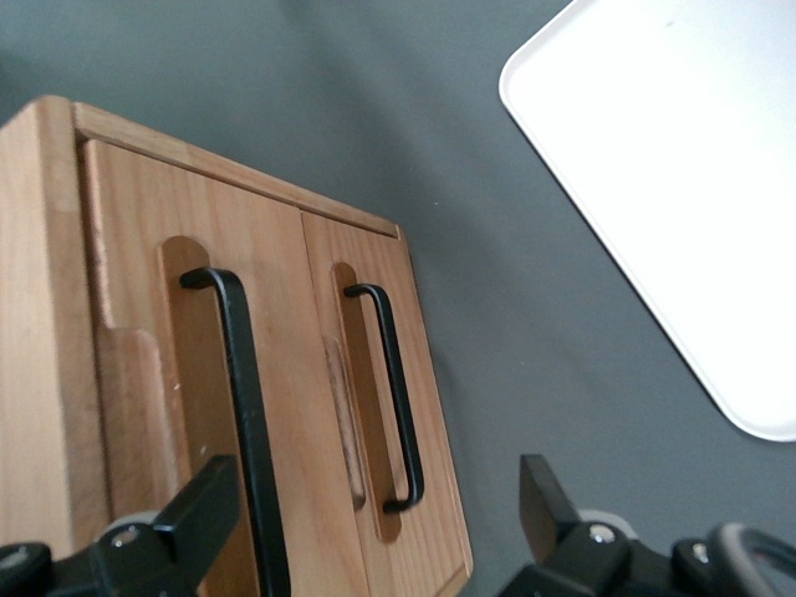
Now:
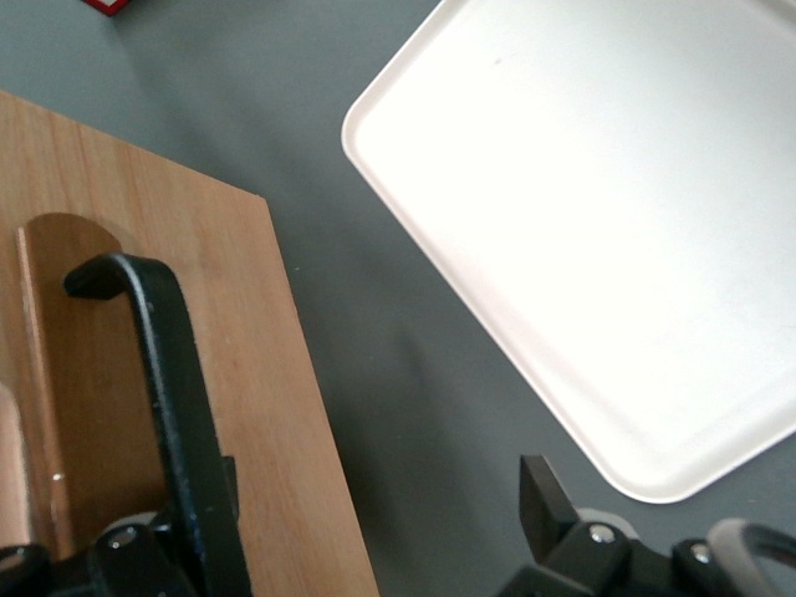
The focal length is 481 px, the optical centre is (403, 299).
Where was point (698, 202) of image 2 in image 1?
out of view
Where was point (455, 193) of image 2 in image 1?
[608, 146]
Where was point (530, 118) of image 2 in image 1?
[696, 81]
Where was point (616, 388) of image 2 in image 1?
[746, 338]
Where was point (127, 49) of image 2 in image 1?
out of view
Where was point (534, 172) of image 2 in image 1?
[692, 133]
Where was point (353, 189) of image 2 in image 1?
[502, 134]
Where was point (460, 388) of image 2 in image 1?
[591, 326]
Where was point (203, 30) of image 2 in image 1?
out of view
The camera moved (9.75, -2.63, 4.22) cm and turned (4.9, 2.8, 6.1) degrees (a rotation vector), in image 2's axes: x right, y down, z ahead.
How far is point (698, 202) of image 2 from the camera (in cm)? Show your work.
Match in image 1: out of view, so can't triangulate
Depth ≈ 30.0 cm
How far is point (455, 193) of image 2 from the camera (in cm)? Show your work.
Match in image 1: (608, 146)
Lens distortion: small
Corrected for the turn = (608, 146) rotated by (-4.9, -2.8, -6.1) degrees = (562, 174)
Disparity in x = 562 - 455 = 107 px
Pixels from centre = 562 - 403 = 159 px
Depth = (focal length · move right - pixels from centre · move ahead) / disparity = (481 · 9.75 - 159 · 4.22) / 107 = (4689.75 - 670.98) / 107 = 4018.77 / 107 = 37.6 cm
